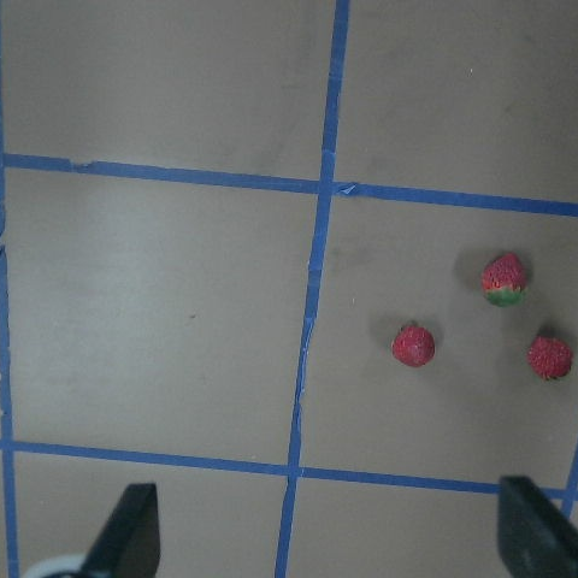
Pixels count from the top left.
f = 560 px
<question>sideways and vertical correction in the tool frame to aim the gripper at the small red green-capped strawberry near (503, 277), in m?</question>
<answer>Right by 0.144 metres; up by 0.042 metres.</answer>
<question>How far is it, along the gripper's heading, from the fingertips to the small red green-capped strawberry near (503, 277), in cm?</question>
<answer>24.7 centimetres.</answer>
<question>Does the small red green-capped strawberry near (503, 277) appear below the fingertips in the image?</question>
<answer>No.</answer>
